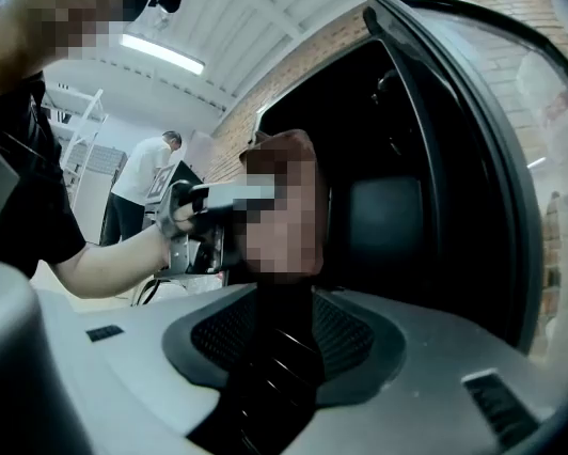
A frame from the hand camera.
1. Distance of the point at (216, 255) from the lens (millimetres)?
183
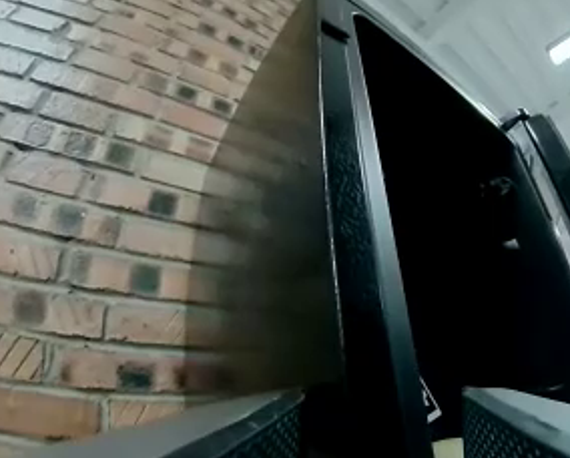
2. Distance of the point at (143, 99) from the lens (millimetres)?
514
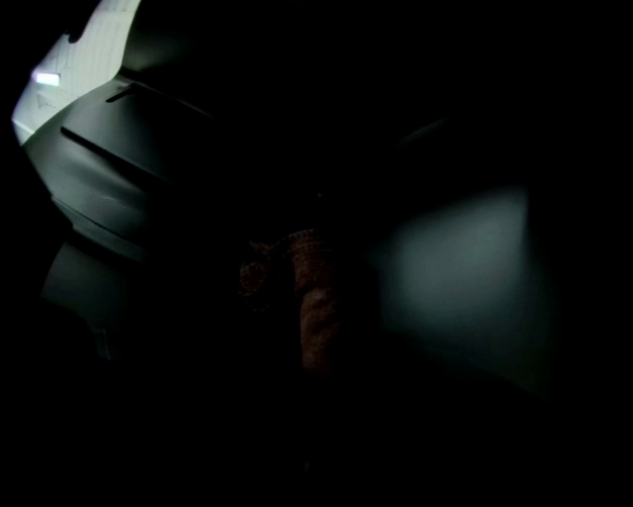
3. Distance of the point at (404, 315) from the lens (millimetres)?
77
